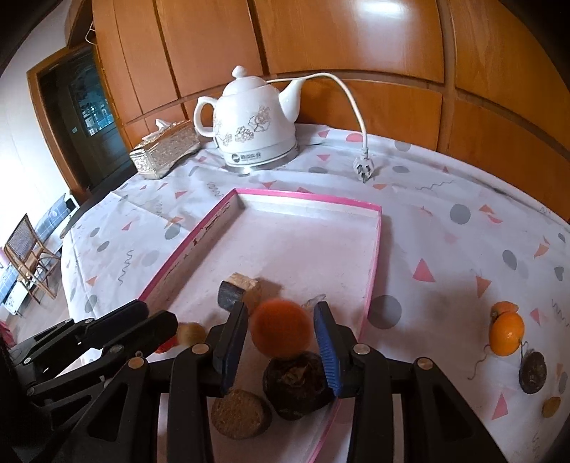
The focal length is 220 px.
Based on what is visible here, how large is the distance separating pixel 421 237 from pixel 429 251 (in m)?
0.019

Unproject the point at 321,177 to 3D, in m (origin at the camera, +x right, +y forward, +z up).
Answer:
(0.057, 0.286, 0.097)

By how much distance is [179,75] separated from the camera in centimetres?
49.1

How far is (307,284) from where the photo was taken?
0.194m

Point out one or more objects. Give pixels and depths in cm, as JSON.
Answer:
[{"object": "orange", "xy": [281, 333], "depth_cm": 10.8}]

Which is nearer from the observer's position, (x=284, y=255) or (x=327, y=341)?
(x=327, y=341)

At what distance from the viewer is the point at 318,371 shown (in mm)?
119

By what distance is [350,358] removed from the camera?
74mm

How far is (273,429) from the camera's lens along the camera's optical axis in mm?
113

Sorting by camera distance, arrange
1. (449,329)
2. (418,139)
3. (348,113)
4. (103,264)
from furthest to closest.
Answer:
(348,113)
(418,139)
(103,264)
(449,329)

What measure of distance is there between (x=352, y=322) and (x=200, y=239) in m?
0.183

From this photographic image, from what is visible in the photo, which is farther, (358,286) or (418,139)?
(418,139)

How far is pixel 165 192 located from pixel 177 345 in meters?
0.344

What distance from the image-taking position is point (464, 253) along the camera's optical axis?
0.187 m

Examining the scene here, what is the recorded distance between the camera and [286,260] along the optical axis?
0.714 feet

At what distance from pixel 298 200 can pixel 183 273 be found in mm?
154

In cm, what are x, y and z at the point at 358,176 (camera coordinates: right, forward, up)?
(12.2, 31.1, 11.2)

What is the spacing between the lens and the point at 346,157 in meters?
0.356
